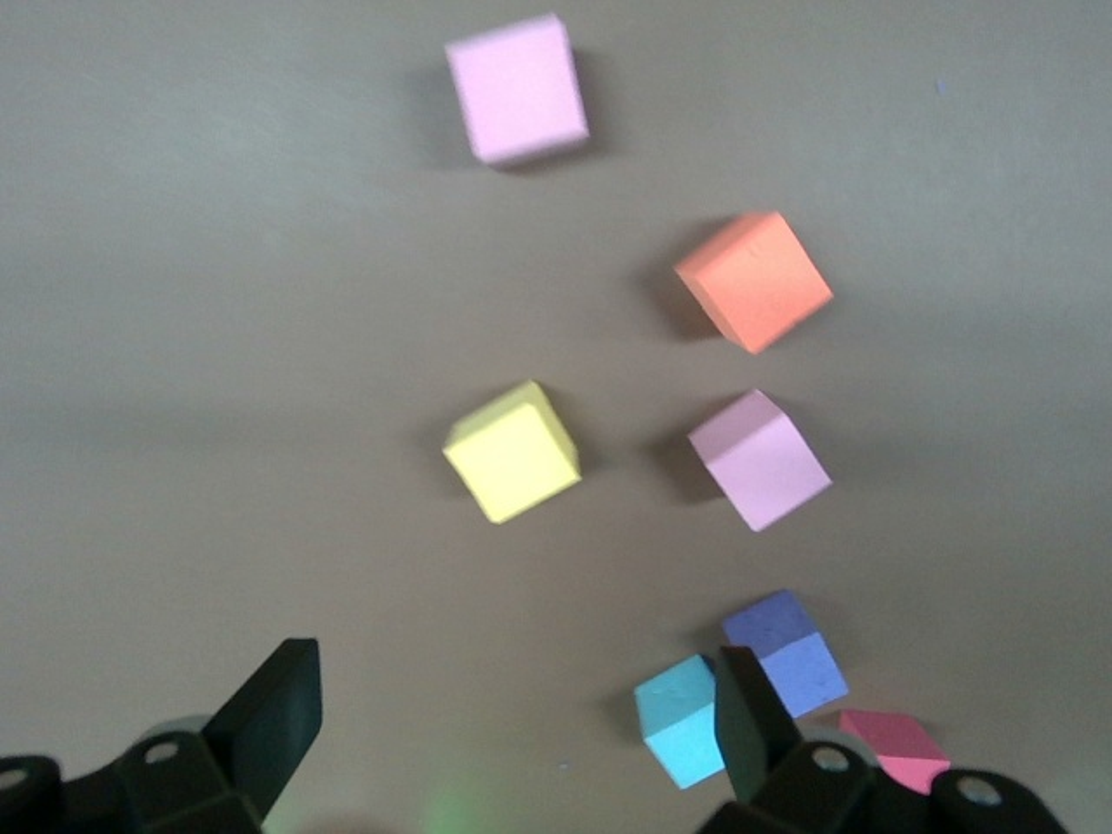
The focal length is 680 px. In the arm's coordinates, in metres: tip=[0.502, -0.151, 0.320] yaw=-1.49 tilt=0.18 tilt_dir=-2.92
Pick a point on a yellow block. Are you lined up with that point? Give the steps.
Yellow block: pixel (511, 450)
Spot straight below the gripper: (533, 411)
Gap right in the image ≈ -0.015 m
Gap up in the image ≈ -0.025 m
Image right, in the arm's axes = (cos(yaw), sin(yaw)) = (cos(-1.49), sin(-1.49)) = (0.081, -0.997)
Image up, in the arm's axes = (-sin(yaw), cos(yaw)) = (0.997, 0.081)
Move = gap right × image right + gap up × image up = -0.015 × (0.081, -0.997) + (-0.025) × (0.997, 0.081) = (-0.026, 0.013) m
Target = tip + move = (0.502, -0.151) + (-0.026, 0.013) = (0.476, -0.138) m
Distance to move = √((-0.026)² + 0.013²) = 0.029 m
Lined up (within 0.02 m)? 0.029 ≥ 0.02, so no
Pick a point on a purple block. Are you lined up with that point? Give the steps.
Purple block: pixel (751, 447)
Spot straight below the gripper: (533, 411)
Gap right in the image ≈ 0.137 m
Gap up in the image ≈ -0.026 m
Image right, in the arm's axes = (cos(yaw), sin(yaw)) = (cos(-1.49), sin(-1.49)) = (0.081, -0.997)
Image up, in the arm's axes = (-sin(yaw), cos(yaw)) = (0.997, 0.081)
Move = gap right × image right + gap up × image up = 0.137 × (0.081, -0.997) + (-0.026) × (0.997, 0.081) = (-0.015, -0.139) m
Target = tip + move = (0.502, -0.151) + (-0.015, -0.139) = (0.487, -0.290) m
Distance to move = √((-0.015)² + (-0.139)²) = 0.140 m
Lined up (within 0.02 m)? 0.140 ≥ 0.02, so no
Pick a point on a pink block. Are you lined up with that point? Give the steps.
Pink block: pixel (511, 70)
Spot straight below the gripper: (533, 411)
Gap right in the image ≈ -0.007 m
Gap up in the image ≈ 0.192 m
Image right, in the arm's axes = (cos(yaw), sin(yaw)) = (cos(-1.49), sin(-1.49)) = (0.081, -0.997)
Image up, in the arm's axes = (-sin(yaw), cos(yaw)) = (0.997, 0.081)
Move = gap right × image right + gap up × image up = -0.007 × (0.081, -0.997) + 0.192 × (0.997, 0.081) = (0.191, 0.023) m
Target = tip + move = (0.502, -0.151) + (0.191, 0.023) = (0.693, -0.128) m
Distance to move = √(0.191² + 0.023²) = 0.192 m
Lined up (within 0.02 m)? 0.192 ≥ 0.02, so no
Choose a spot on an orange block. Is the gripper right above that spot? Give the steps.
Orange block: pixel (754, 278)
Spot straight below the gripper: (533, 411)
Gap right in the image ≈ 0.133 m
Gap up in the image ≈ 0.080 m
Image right, in the arm's axes = (cos(yaw), sin(yaw)) = (cos(-1.49), sin(-1.49)) = (0.081, -0.997)
Image up, in the arm's axes = (-sin(yaw), cos(yaw)) = (0.997, 0.081)
Move = gap right × image right + gap up × image up = 0.133 × (0.081, -0.997) + 0.080 × (0.997, 0.081) = (0.091, -0.126) m
Target = tip + move = (0.502, -0.151) + (0.091, -0.126) = (0.593, -0.277) m
Distance to move = √(0.091² + (-0.126)²) = 0.155 m
Lined up (within 0.02 m)? 0.155 ≥ 0.02, so no
